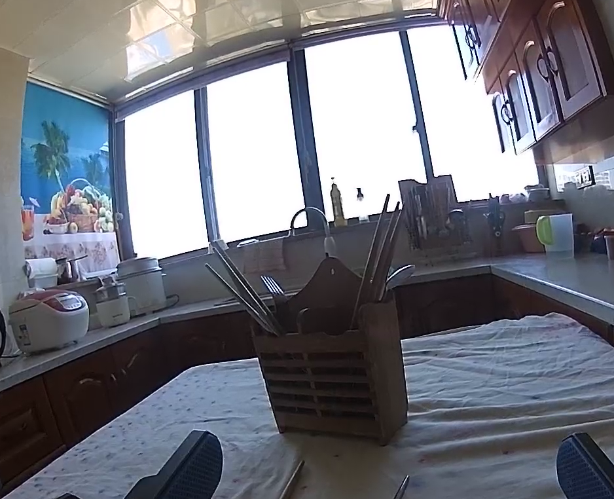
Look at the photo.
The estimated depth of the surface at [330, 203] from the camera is 7 ft.
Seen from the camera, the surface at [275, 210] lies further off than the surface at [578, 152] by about 3 ft.
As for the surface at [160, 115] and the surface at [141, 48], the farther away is the surface at [160, 115].
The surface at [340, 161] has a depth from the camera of 7 ft.
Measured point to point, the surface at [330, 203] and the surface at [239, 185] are 2 ft apart.
